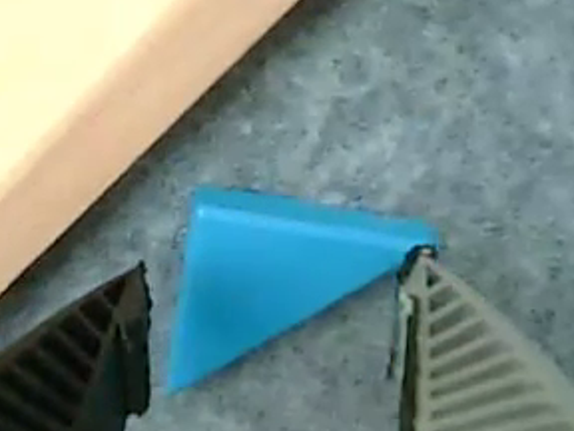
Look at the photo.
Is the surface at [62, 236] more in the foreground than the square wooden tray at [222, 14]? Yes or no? no
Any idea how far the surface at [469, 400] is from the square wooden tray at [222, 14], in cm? 5.4
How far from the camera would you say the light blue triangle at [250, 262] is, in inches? 5.0
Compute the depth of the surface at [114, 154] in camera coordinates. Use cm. 12.0
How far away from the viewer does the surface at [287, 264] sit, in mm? 128
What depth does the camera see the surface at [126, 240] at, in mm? 136
